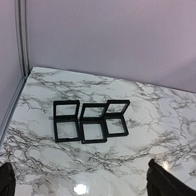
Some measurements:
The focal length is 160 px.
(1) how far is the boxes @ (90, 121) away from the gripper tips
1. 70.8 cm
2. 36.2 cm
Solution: 2
